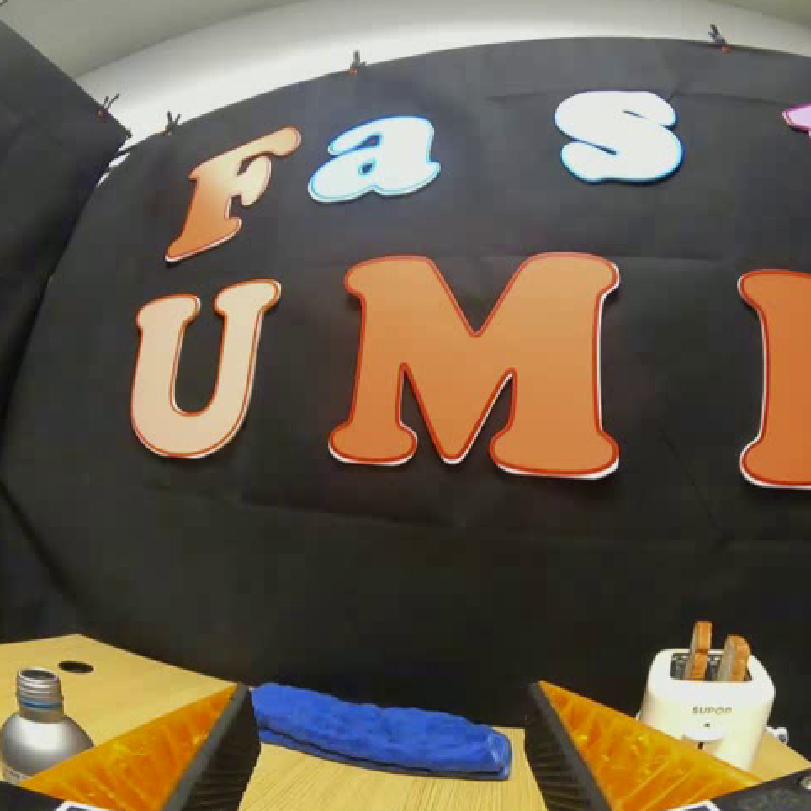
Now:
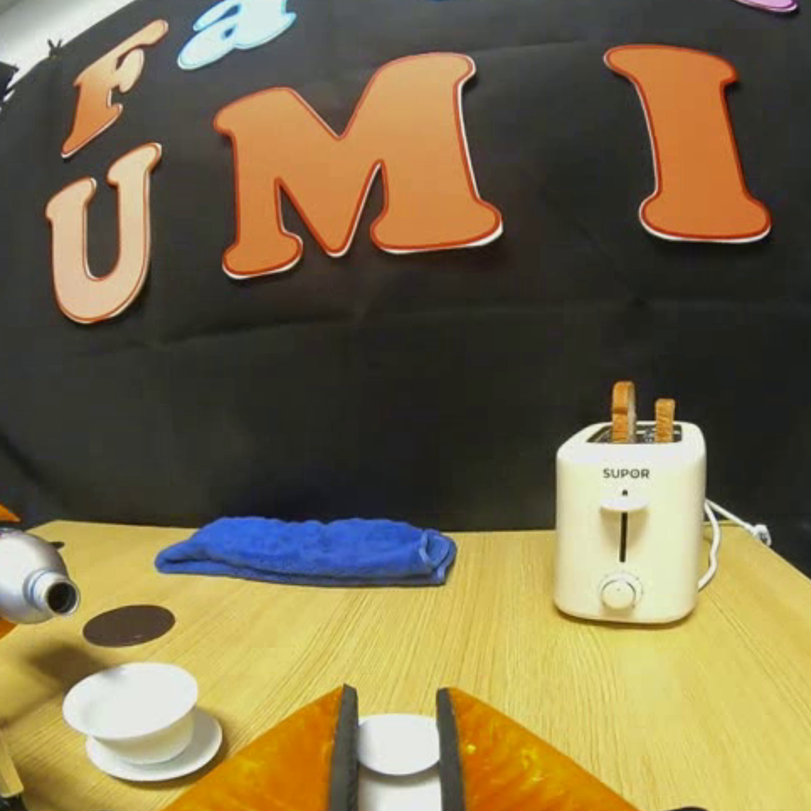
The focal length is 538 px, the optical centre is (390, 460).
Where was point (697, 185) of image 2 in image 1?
[795, 430]
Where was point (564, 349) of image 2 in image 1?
[648, 581]
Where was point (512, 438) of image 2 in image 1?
[583, 653]
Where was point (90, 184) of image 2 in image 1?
[193, 303]
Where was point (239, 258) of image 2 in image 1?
[348, 440]
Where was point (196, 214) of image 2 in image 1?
[303, 371]
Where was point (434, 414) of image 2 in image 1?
[514, 624]
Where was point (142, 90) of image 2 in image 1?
[265, 209]
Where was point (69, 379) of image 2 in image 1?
[130, 505]
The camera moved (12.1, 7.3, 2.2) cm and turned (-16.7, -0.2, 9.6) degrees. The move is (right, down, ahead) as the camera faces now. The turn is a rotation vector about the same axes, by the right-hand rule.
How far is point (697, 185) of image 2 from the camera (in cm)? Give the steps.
In image 1: (795, 430)
Lens distortion: too large to triangulate
Depth: about 42.4 cm
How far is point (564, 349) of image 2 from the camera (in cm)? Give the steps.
In image 1: (648, 581)
Lens distortion: too large to triangulate
Depth: about 54.8 cm
